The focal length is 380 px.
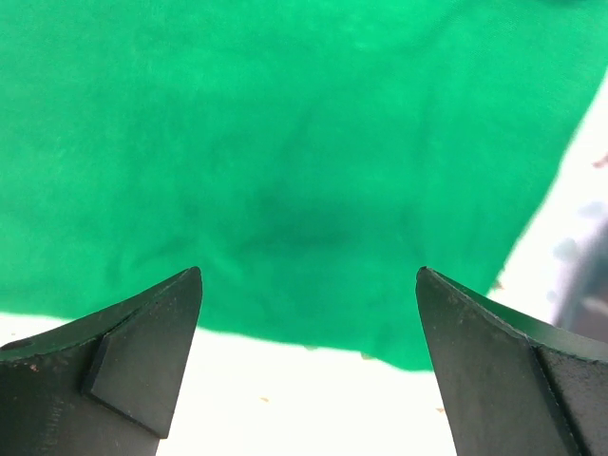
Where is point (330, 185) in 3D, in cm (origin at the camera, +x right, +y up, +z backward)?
(1.0, 2.5, -19.5)

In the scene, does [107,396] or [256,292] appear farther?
[256,292]

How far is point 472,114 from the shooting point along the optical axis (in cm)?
19.0

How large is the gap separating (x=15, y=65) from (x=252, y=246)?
0.13 m

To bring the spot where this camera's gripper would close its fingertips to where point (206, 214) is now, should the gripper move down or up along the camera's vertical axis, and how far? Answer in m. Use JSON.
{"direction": "up", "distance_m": 0.028}

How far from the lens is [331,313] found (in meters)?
0.22

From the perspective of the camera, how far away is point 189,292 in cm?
13.5

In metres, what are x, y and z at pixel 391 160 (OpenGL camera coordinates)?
(0.042, 0.038, -0.194)

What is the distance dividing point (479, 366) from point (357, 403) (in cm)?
17.2

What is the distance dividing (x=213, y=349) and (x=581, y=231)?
23.0 centimetres

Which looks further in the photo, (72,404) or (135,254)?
(135,254)

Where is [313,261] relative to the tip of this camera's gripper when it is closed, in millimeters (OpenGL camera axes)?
(2, 2, -58)

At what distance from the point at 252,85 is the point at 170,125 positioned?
43mm

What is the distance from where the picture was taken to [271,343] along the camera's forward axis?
0.23 metres

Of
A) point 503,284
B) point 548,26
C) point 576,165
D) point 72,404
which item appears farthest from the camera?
point 503,284

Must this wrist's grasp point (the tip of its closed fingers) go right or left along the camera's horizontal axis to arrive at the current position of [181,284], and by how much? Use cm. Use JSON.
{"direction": "left", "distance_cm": 4.3}

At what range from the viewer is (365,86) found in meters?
0.18

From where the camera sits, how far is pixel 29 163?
176 millimetres

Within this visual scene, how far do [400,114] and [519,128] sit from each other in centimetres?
6.6

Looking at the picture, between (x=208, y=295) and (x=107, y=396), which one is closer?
(x=107, y=396)

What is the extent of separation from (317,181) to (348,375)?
0.418 ft

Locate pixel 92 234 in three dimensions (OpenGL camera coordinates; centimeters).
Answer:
(-11.2, 0.0, -19.0)

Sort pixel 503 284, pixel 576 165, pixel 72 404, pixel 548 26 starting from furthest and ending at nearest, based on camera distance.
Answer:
pixel 503 284
pixel 576 165
pixel 548 26
pixel 72 404

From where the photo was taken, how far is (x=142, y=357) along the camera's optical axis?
0.321 feet

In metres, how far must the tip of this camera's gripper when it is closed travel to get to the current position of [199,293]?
0.04

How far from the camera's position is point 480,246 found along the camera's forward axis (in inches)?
8.48

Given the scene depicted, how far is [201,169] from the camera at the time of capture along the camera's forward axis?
0.607ft
